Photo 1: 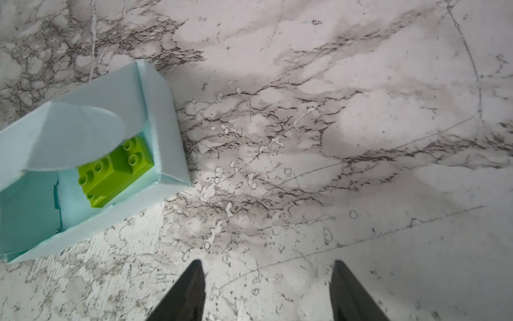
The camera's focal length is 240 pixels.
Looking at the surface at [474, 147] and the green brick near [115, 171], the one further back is the green brick near [115, 171].
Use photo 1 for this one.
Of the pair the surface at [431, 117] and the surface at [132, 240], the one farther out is the surface at [132, 240].
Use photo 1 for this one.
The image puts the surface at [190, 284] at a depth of 8.4 centimeters.
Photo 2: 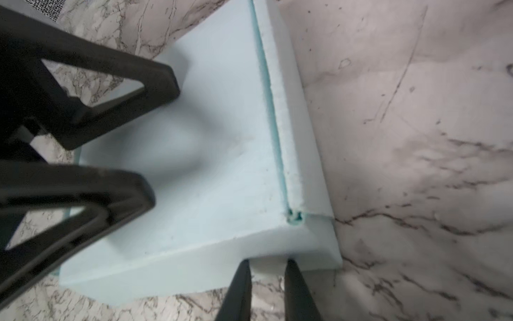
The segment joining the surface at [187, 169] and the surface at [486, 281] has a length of 11.1 centimeters.
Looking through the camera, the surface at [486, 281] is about 7.5 centimeters away.
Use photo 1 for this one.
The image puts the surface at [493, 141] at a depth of 14.2 centimeters.
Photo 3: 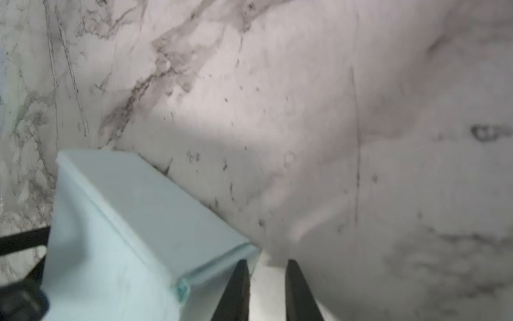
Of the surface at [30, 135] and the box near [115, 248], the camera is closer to the box near [115, 248].
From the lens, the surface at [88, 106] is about 19.8 centimeters away.
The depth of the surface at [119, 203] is 10.7 centimeters.
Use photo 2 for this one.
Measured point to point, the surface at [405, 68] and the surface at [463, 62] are 2.0 centimeters apart.
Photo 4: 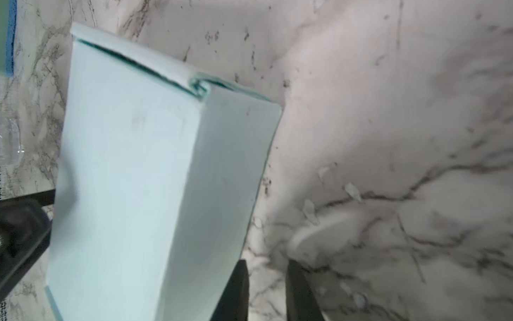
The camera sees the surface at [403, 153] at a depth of 7.4 centimeters.
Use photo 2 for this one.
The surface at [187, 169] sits 10.3 centimeters from the camera.
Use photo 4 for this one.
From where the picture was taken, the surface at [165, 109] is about 7.7 centimeters away.
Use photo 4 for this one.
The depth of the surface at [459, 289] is 6.9 centimeters.
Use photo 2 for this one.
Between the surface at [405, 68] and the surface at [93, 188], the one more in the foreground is the surface at [93, 188].
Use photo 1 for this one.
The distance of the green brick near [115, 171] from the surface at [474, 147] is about 26.2 centimeters.
